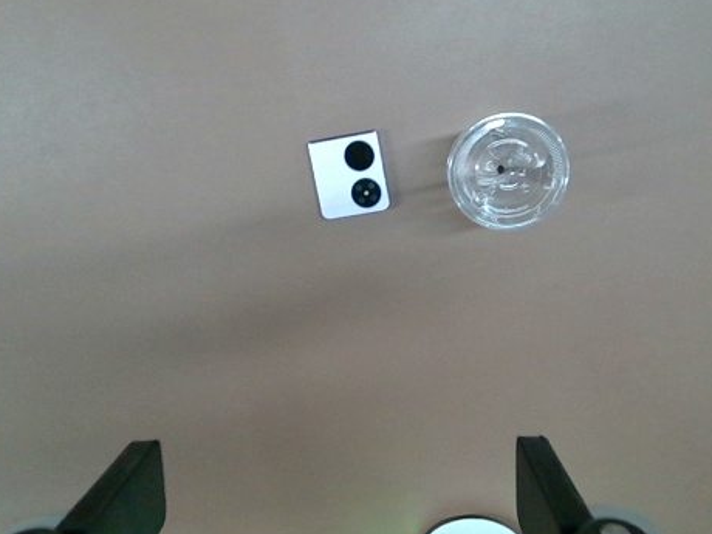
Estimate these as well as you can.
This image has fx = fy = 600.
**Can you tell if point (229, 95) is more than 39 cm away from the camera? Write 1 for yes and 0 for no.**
1

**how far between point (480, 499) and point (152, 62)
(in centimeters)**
62.8 cm

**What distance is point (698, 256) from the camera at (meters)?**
0.619 m

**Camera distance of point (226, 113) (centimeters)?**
63.3 cm

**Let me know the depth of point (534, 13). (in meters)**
0.566 m

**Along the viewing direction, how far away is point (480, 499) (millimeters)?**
738 mm

